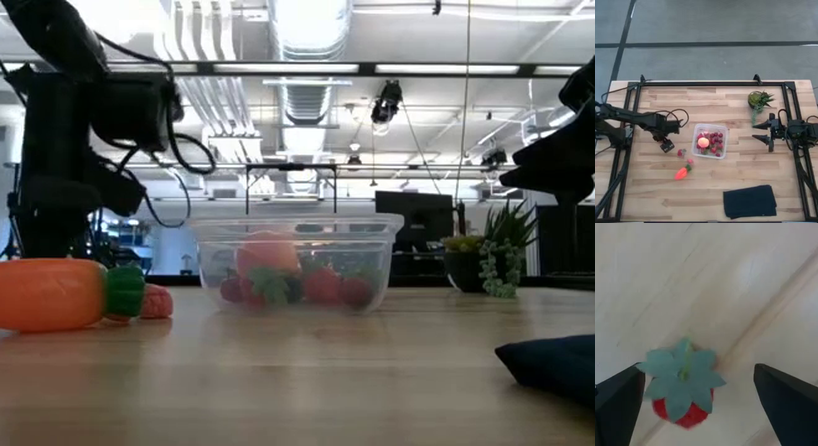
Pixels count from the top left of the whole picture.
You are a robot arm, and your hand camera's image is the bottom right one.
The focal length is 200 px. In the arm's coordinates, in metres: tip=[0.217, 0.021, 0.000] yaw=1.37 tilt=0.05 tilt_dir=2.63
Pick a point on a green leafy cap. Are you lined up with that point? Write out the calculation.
Green leafy cap: at (682, 385)
Spot straight below the gripper: (700, 371)
Offset right in the image ≈ -0.011 m
Offset up in the image ≈ -0.001 m
Image right, in the arm's axes = (cos(yaw), sin(yaw)) = (cos(1.37), sin(1.37)) = (0.199, 0.980)
Image up, in the arm's axes = (-sin(yaw), cos(yaw)) = (-0.980, 0.199)
Move = offset right · image right + offset up · image up = -0.011 · (0.199, 0.980) + (-0.001) · (-0.980, 0.199) = (-0.001, -0.011) m
Target = tip + move = (0.217, 0.021) + (-0.001, -0.011) = (0.216, 0.010) m
Length of the move = √((-0.001)² + (-0.011)²) = 0.011 m
Lined up (within 0.02 m)? 0.011 < 0.02, so yes
